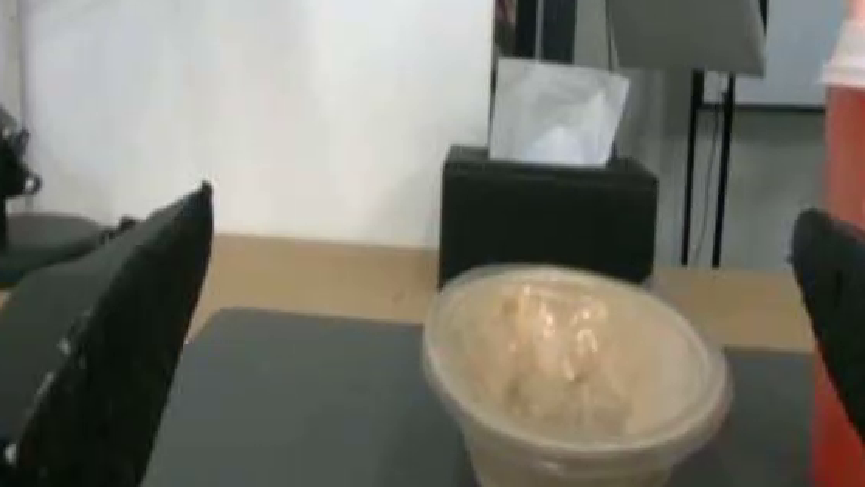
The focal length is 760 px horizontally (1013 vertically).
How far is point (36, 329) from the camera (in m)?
0.09
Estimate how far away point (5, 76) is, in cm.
82.2
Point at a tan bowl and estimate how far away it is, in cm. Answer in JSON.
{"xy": [577, 404], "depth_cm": 42.2}
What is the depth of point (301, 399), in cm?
48.7
